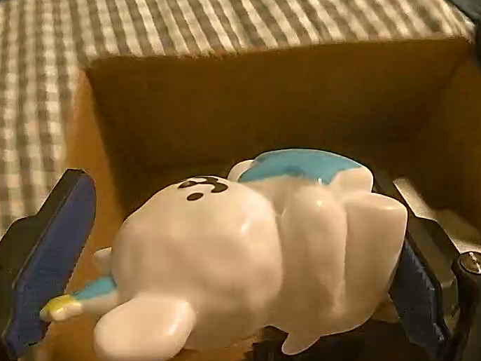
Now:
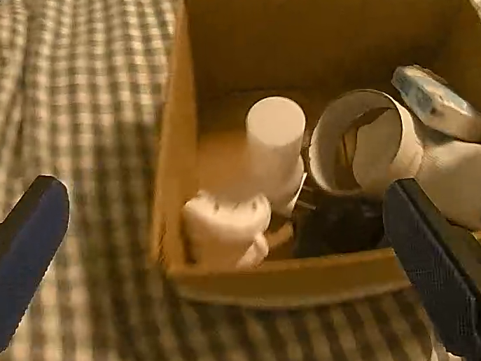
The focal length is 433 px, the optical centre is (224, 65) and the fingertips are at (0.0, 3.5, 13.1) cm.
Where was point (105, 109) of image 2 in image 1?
[14, 194]
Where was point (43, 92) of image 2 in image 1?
out of view
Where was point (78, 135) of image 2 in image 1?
out of view
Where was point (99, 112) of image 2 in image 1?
[7, 199]
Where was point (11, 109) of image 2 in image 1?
out of view
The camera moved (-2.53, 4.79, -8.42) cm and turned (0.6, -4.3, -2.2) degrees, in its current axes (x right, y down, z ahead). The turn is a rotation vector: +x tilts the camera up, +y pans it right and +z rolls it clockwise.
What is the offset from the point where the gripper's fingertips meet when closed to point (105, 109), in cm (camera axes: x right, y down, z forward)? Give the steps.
Match in image 1: (14, 194)
Lens distortion: too large to triangulate
Depth by eye ~ 34.9 cm
Right of the camera ~ -9.9 cm
Down from the camera ~ 3.6 cm
Offset = (right, down, depth) - fingertips = (-9.9, 3.6, 34.9) - (0.0, 3.5, 13.1) = (-9.9, 0.1, 21.8) cm
Between the fingers? no
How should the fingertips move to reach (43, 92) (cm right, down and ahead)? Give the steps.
Match in image 1: out of view, so can't triangulate
Depth by eye ~ 35.0 cm
Right of the camera ~ -15.6 cm
Down from the camera ~ 2.3 cm
Offset = (right, down, depth) - fingertips = (-15.6, 2.3, 35.0) - (0.0, 3.5, 13.1) = (-15.6, -1.2, 21.9) cm
Between the fingers? no
